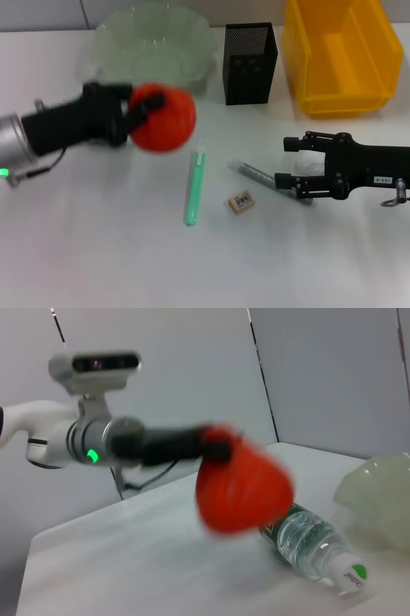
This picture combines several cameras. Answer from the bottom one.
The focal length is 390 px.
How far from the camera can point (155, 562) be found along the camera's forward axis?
0.541 metres

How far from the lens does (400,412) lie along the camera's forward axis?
0.585 meters

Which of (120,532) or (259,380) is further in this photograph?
(259,380)

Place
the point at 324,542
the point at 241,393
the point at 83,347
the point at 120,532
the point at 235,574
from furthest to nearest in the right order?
the point at 241,393
the point at 83,347
the point at 120,532
the point at 235,574
the point at 324,542

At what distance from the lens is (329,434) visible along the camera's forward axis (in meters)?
0.763

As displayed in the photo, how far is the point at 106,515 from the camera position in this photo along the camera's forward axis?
30.69 inches

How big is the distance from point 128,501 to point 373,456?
1.609 ft

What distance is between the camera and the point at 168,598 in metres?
0.450

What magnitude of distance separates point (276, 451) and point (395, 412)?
12.53 inches

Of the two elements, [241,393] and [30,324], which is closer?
[30,324]

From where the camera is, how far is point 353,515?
51.5cm

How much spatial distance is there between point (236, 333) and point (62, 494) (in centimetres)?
51.0

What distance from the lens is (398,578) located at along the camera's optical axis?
1.244 feet

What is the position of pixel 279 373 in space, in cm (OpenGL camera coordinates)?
(15.2, 19.3, -84.5)

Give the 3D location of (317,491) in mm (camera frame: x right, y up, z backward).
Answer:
(172, -45, -618)

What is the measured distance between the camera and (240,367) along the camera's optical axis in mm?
885

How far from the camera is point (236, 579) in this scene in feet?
1.477

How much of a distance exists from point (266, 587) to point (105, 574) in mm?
245

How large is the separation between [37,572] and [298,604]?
1.398 feet

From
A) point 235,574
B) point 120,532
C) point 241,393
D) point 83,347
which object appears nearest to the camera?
point 235,574

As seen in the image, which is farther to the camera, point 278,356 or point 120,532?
point 278,356

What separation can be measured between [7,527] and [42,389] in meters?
0.283

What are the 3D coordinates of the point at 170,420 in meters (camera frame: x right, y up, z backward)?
(-0.086, 0.094, -0.858)
